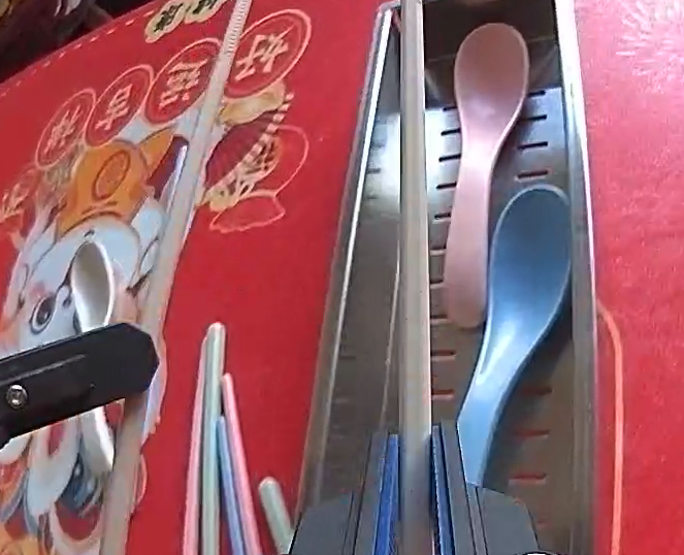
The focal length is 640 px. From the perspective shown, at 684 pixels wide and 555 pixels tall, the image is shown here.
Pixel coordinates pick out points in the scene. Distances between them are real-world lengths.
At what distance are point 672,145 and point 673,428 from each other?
4.74 inches

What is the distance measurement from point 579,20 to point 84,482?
358mm

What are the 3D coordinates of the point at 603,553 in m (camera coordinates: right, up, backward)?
(0.085, -0.092, -0.184)

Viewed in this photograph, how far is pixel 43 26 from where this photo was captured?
0.812m

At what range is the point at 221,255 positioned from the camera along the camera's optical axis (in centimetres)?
33.6

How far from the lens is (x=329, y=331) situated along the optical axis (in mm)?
227

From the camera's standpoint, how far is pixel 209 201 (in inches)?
14.25

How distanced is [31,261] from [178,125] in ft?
0.504

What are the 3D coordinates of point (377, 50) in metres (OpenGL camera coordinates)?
(0.015, 0.108, -0.290)

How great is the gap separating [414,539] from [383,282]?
0.143 meters

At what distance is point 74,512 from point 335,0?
35.3 cm

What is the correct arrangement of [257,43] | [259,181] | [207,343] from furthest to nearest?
[257,43], [259,181], [207,343]

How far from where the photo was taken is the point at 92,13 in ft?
2.944

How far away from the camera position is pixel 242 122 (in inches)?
15.06

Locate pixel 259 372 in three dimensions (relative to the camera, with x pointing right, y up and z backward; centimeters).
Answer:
(-3.8, -4.3, -28.8)

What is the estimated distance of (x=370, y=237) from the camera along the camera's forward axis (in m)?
0.251

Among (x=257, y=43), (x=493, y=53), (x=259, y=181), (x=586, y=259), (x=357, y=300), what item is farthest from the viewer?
(x=257, y=43)

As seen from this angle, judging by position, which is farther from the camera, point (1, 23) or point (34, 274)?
point (1, 23)

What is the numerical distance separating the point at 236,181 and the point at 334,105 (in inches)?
2.75

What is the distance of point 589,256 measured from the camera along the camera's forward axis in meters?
0.192

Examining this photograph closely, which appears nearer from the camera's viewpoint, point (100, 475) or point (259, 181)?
point (100, 475)

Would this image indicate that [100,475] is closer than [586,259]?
No

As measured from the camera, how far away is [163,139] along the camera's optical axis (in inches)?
16.51
